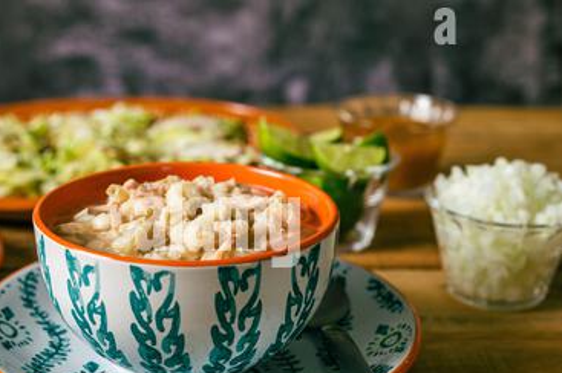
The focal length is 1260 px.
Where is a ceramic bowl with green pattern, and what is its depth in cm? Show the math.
Location: (184, 292)
Endpoints: (46, 283), (325, 286)
Apparent size = sqrt((325 - 46)^2 + (286 - 283)^2) = 279 px
True size ≈ 12.1 cm
Distance = focal length * true size / apparent size = 1260 * 12.1 / 279 = 54.6 cm
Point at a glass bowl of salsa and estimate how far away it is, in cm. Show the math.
Location: (403, 133)
Endpoints: (354, 97), (438, 164)
Apparent size = sqrt((438 - 354)^2 + (164 - 97)^2) = 107 px
True size ≈ 7.4 cm
Distance = focal length * true size / apparent size = 1260 * 7.4 / 107 = 87.1 cm
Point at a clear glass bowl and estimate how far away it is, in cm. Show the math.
Location: (349, 201)
Endpoints: (264, 156), (377, 220)
Apparent size = sqrt((377 - 264)^2 + (220 - 156)^2) = 130 px
True size ≈ 7.8 cm
Distance = focal length * true size / apparent size = 1260 * 7.8 / 130 = 75.6 cm
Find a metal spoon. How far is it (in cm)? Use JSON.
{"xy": [352, 358], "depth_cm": 57.3}
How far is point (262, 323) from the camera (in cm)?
55.1
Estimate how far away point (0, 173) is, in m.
0.81
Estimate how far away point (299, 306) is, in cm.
56.0
